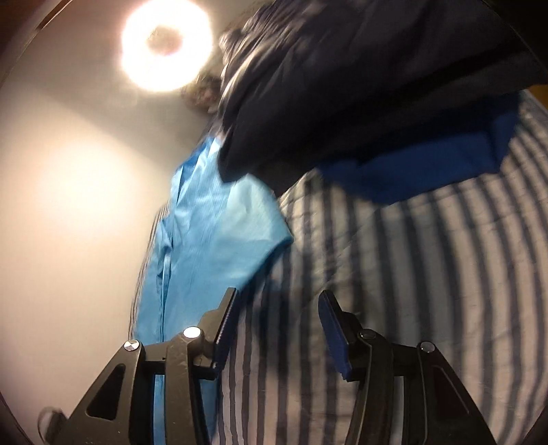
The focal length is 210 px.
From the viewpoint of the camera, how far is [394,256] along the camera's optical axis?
12.8 cm

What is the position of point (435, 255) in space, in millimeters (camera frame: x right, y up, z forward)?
(104, -14, 107)

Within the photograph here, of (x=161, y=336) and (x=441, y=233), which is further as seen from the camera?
(x=161, y=336)

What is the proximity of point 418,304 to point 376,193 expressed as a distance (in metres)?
0.088

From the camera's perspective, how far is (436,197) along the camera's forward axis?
0.117 metres

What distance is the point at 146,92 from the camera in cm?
77.4

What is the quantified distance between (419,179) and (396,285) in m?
0.076

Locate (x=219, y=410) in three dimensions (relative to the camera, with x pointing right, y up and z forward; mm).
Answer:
(-63, -204, 174)

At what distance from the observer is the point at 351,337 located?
0.073m

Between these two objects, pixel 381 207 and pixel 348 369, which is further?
pixel 381 207

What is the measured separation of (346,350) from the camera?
69 mm

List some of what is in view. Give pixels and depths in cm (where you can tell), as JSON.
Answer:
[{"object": "dark navy garment", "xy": [359, 85]}, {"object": "white wall", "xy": [68, 205]}, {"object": "bright lamp", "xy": [165, 44]}, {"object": "striped bedcover", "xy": [411, 291], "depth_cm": 11.1}, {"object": "royal blue cloth", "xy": [427, 171]}]

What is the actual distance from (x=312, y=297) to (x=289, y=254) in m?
0.052

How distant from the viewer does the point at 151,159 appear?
80.5 centimetres

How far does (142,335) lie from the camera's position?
0.353m

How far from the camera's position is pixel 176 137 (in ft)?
3.010

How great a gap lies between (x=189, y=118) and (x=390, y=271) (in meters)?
1.223

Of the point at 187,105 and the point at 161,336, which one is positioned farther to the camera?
the point at 187,105
